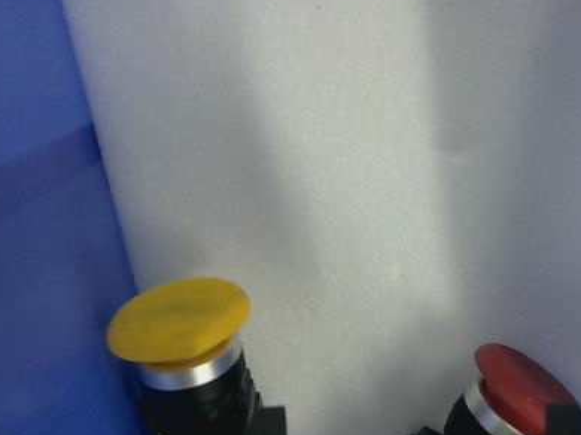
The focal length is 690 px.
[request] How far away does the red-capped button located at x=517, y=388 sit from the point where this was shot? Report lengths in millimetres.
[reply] It's about 201 mm away.
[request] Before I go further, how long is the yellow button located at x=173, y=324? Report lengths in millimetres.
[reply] I'd put the yellow button located at x=173, y=324 at 38 mm.
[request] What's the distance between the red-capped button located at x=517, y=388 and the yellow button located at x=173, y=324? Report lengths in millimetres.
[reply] Approximately 99 mm.
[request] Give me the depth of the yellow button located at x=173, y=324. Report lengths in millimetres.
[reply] Estimated at 186 mm.
